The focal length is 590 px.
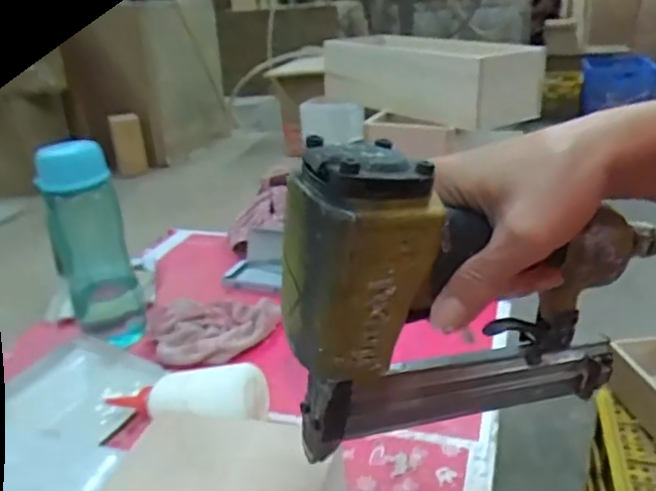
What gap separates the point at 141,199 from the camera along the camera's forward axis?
1.24 metres

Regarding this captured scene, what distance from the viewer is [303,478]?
0.34 m

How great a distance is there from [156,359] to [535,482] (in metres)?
0.94

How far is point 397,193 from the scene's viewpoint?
24.5 cm

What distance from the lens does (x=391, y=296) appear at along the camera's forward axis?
0.851ft

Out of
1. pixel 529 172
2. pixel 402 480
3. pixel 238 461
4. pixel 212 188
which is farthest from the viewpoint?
pixel 212 188

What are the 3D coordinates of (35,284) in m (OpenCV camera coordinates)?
(-0.468, 0.062, 0.951)

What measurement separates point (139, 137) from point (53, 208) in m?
0.75

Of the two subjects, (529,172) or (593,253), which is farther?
(593,253)

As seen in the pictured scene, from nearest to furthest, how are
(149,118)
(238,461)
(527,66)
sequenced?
(238,461) < (527,66) < (149,118)

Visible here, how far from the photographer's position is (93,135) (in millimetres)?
1597

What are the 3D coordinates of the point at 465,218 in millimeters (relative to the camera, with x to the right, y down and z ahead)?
(67, -13, 289)

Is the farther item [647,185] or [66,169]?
[66,169]

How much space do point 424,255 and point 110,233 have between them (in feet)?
1.69

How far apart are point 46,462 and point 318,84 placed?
40.55 inches

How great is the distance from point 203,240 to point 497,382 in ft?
2.28

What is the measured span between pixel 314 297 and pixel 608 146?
0.521 ft

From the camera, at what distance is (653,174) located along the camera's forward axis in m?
0.30

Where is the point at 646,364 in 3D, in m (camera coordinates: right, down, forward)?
(0.587, 0.220, 1.094)

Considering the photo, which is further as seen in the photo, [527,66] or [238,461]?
[527,66]

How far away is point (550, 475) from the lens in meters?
1.25

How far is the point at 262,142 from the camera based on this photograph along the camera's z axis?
5.317ft

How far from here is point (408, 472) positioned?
467 mm
